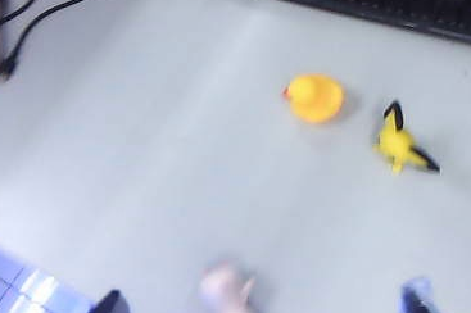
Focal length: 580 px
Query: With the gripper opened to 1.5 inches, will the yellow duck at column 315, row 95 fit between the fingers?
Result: no
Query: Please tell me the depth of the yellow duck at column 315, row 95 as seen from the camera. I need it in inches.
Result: 20.1
